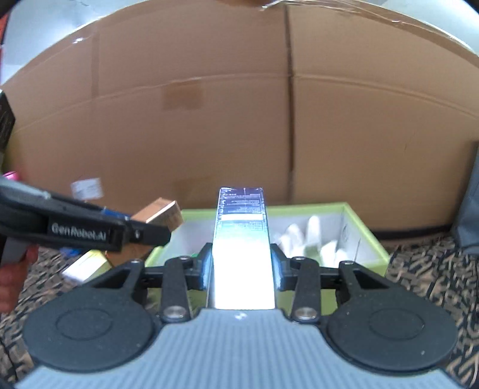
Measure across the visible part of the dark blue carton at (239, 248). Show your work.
Real size ≈ 3.3 cm
Edge pixels: (212, 248), (269, 248)
Size in pixels = 269 - 212 = 57 px
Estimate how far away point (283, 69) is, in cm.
29.3
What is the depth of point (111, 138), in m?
0.33
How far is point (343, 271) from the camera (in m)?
0.08
